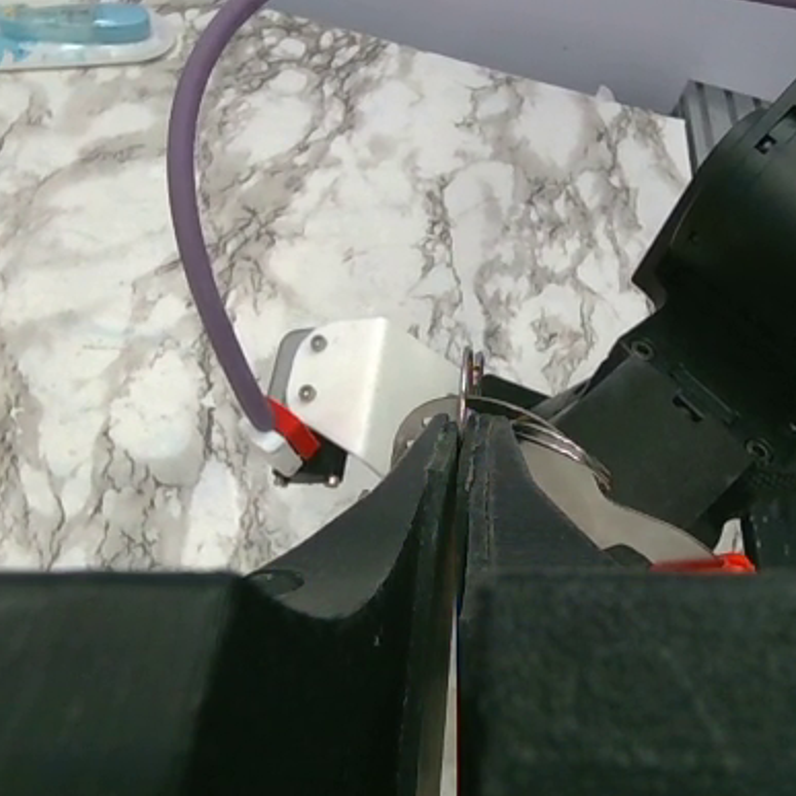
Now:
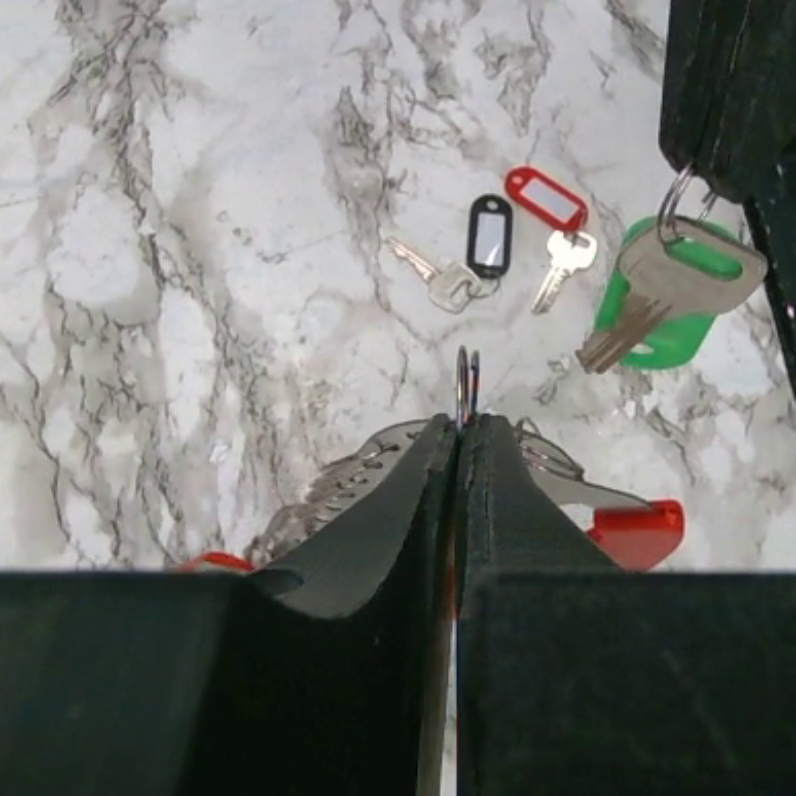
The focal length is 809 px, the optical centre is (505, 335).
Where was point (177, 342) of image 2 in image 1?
[206, 512]
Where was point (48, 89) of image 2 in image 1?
[160, 260]
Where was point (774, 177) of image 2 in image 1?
[769, 500]
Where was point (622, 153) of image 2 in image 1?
hidden
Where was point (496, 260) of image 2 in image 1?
hidden
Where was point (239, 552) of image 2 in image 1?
hidden
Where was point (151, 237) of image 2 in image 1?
[210, 410]
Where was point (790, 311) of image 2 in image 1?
hidden
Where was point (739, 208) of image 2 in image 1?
[735, 518]
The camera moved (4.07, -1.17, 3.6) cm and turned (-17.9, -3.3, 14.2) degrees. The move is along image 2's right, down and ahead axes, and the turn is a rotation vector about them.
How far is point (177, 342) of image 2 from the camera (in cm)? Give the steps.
In image 1: (206, 512)
Lens distortion: small
With the camera's turn undone = (206, 512) rotated by (17.9, 3.3, -14.2) degrees = (285, 317)
Shift in x = 285 - 177 = 108 px
Pixels from centre = 285 - 505 = -220 px
Depth = (focal length * move right - pixels from centre * move ahead) / shift = (809 * 4.07 - (-220) * 3.6) / 108 = (3292.63 - (-792)) / 108 = 4084.63 / 108 = 37.8 cm
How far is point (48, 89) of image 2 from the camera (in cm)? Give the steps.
In image 1: (160, 260)
Lens distortion: small
With the camera's turn undone = (160, 260) rotated by (17.9, 3.3, -14.2) degrees = (154, 85)
Shift in x = 154 - 48 = 106 px
Pixels from centre = 154 - 505 = -351 px
Depth = (focal length * move right - pixels from centre * move ahead) / shift = (809 * 4.07 - (-351) * 3.6) / 106 = (3292.63 - (-1263.6)) / 106 = 4556.23 / 106 = 43.0 cm
